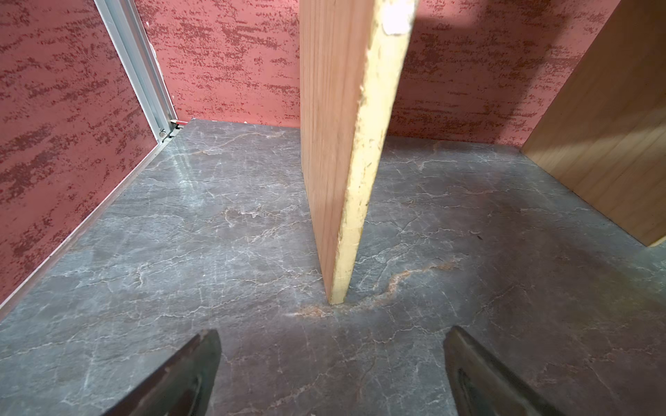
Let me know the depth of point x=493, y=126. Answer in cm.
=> Approximately 43.4cm
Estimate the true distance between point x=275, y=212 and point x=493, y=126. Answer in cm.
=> Approximately 42.8cm
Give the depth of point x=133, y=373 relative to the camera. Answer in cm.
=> Approximately 15.7cm
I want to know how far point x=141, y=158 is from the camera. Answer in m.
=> Approximately 0.389m
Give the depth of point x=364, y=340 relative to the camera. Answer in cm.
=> Approximately 18.2cm
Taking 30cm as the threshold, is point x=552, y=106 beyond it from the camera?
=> Yes
